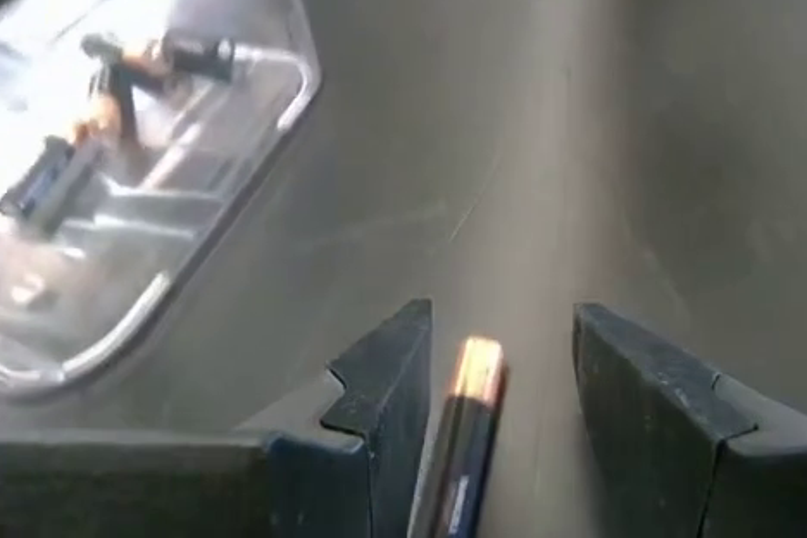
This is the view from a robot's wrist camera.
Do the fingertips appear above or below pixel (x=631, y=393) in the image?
Above

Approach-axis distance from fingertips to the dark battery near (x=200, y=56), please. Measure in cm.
15.4 cm

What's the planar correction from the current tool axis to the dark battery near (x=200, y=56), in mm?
Left: 119 mm, then up: 46 mm

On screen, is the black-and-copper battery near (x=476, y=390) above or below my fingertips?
Below

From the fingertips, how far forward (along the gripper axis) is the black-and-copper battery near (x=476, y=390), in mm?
8 mm

